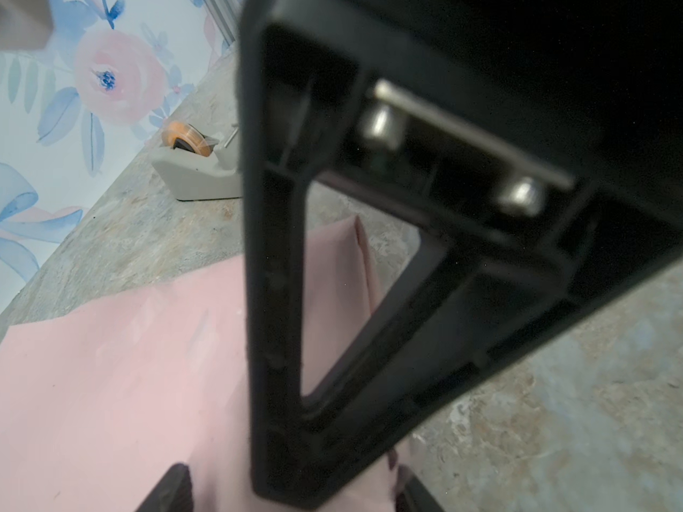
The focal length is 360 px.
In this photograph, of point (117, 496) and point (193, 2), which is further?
point (193, 2)

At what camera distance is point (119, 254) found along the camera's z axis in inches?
14.03

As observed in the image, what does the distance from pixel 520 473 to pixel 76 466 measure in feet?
0.516

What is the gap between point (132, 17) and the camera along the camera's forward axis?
0.543 meters

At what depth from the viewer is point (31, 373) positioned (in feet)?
0.487

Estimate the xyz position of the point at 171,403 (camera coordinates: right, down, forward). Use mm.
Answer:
(-56, 45, 109)

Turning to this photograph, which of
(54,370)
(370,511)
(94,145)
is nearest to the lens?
(370,511)

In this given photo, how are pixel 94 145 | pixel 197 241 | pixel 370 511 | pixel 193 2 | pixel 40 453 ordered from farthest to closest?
pixel 193 2 → pixel 94 145 → pixel 197 241 → pixel 40 453 → pixel 370 511

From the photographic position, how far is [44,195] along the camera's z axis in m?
0.448

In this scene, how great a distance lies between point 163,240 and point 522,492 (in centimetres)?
32.7

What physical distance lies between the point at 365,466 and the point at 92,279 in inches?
14.95

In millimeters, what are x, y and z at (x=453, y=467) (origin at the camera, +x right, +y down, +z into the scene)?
(42, 77, 143)

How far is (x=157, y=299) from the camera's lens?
0.463ft

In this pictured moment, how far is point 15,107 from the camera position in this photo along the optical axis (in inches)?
16.57

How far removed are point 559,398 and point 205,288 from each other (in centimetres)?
14.0

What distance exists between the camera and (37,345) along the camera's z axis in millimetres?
159

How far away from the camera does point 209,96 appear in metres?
0.533

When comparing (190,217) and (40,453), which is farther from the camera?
(190,217)

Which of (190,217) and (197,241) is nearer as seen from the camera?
(197,241)

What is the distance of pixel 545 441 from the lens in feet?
0.459

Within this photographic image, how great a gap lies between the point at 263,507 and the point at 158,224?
345 millimetres

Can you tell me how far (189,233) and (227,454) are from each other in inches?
10.70

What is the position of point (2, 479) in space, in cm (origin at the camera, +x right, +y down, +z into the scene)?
(-12.9, 7.9, 11.7)
